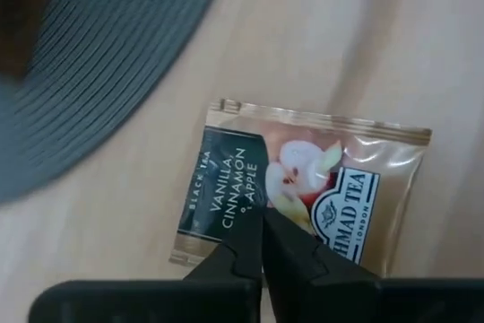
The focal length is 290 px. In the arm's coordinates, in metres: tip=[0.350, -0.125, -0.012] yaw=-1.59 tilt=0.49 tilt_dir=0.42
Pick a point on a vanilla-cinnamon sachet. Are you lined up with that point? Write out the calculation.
Vanilla-cinnamon sachet: at (301, 192)
Where the gripper would land: (258, 215)
Offset right in the picture ≈ 0.016 m
Offset up in the picture ≈ 0.008 m
Picture right, in the arm's axes = (cos(yaw), sin(yaw)) = (cos(-1.59), sin(-1.59)) = (-0.019, -1.000)
Picture up, in the arm's axes = (-sin(yaw), cos(yaw)) = (1.000, -0.019)
Move = offset right × picture right + offset up × picture up = 0.016 × (-0.019, -1.000) + 0.008 × (1.000, -0.019) = (0.008, -0.016) m
Goal = tip + move = (0.350, -0.125) + (0.008, -0.016) = (0.358, -0.141) m
Length of the move = √(0.008² + (-0.016)²) = 0.018 m
Lined up (within 0.02 m)? 0.018 < 0.02, so yes
